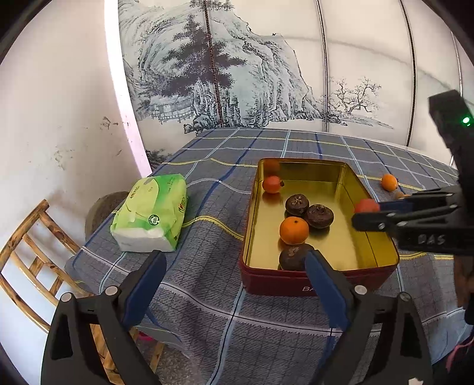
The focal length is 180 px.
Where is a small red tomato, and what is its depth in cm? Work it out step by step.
Pixel: (272, 184)
Edge pixels: (262, 184), (281, 184)
Size in pixels = 281 - 262 = 19 px
Actual size ~ 3.4 cm
Depth = focal length * actual size / size in pixels = 180 * 3.4 / 19 = 32.2 cm
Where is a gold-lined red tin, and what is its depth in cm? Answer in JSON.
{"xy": [382, 255], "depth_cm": 16.2}
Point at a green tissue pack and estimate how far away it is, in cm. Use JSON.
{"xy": [151, 213], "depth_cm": 23.4}
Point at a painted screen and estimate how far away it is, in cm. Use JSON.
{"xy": [237, 65], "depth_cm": 62.9}
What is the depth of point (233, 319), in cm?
15.9
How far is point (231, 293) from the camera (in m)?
0.18
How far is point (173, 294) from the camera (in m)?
0.16
